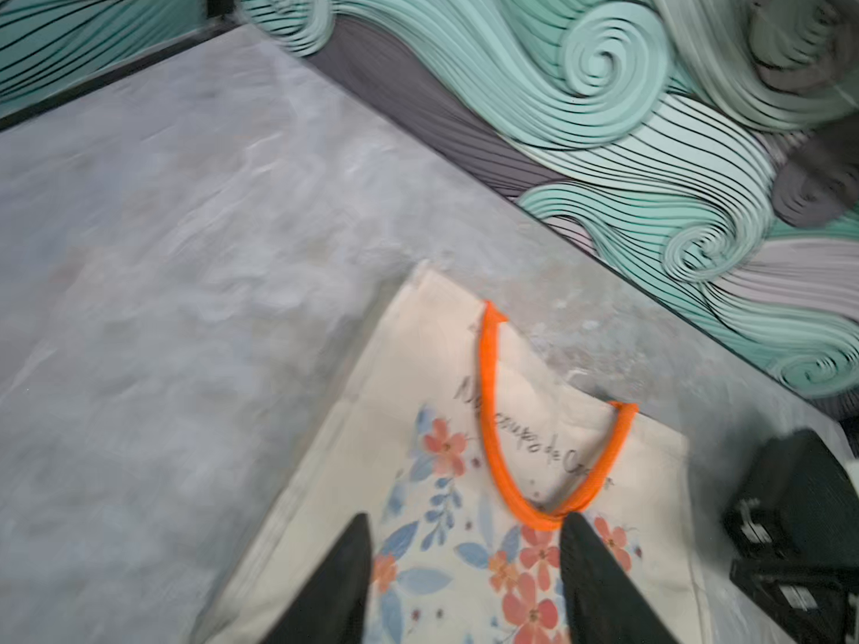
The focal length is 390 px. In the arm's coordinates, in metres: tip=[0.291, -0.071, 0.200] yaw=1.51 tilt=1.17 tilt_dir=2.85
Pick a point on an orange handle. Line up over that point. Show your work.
Orange handle: pixel (545, 522)
Where the gripper would land: (314, 576)
Error right in the picture ≈ 0.157 m
Error up in the picture ≈ 0.034 m
Picture right, in the arm's axes = (cos(yaw), sin(yaw)) = (cos(1.51), sin(1.51)) = (0.061, 0.998)
Picture up, in the arm's axes = (-sin(yaw), cos(yaw)) = (-0.998, 0.061)
Move = error right * picture right + error up * picture up = 0.157 * (0.061, 0.998) + 0.034 * (-0.998, 0.061) = (-0.024, 0.159) m
Goal = tip + move = (0.291, -0.071) + (-0.024, 0.159) = (0.267, 0.088) m
Length of the move = sqrt((-0.024)^2 + 0.159^2) = 0.161 m
Lined up before the move (within 0.02 m)? 0.161 >= 0.02, so no
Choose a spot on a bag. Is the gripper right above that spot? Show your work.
Bag: pixel (468, 582)
Where the gripper would land: (314, 576)
Error right in the picture ≈ 0.093 m
Error up in the picture ≈ -0.003 m
Picture right, in the arm's axes = (cos(yaw), sin(yaw)) = (cos(1.51), sin(1.51)) = (0.061, 0.998)
Picture up, in the arm's axes = (-sin(yaw), cos(yaw)) = (-0.998, 0.061)
Move = error right * picture right + error up * picture up = 0.093 * (0.061, 0.998) + (-0.003) * (-0.998, 0.061) = (0.009, 0.093) m
Goal = tip + move = (0.291, -0.071) + (0.009, 0.093) = (0.300, 0.022) m
Length of the move = sqrt(0.009^2 + 0.093^2) = 0.093 m
Lined up (within 0.02 m)? 0.093 >= 0.02, so no
